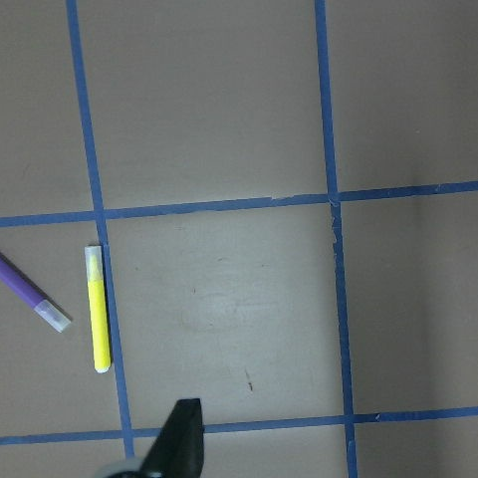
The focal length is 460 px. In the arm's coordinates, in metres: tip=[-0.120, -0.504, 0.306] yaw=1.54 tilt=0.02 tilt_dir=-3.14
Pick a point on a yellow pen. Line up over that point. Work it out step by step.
Yellow pen: pixel (98, 310)
Where the gripper would land: (319, 268)
Gap right in the image ≈ -0.228 m
Gap up in the image ≈ -0.036 m
Image right, in the arm's axes = (cos(yaw), sin(yaw)) = (cos(1.54), sin(1.54)) = (0.031, 1.000)
Image up, in the arm's axes = (-sin(yaw), cos(yaw)) = (-1.000, 0.031)
Move = gap right * image right + gap up * image up = -0.228 * (0.031, 1.000) + (-0.036) * (-1.000, 0.031) = (0.029, -0.229) m
Goal = tip + move = (-0.120, -0.504) + (0.029, -0.229) = (-0.091, -0.733) m
Distance to move = sqrt(0.029^2 + (-0.229)^2) = 0.231 m
Lined up before moving (within 0.02 m)? 0.231 >= 0.02, so no
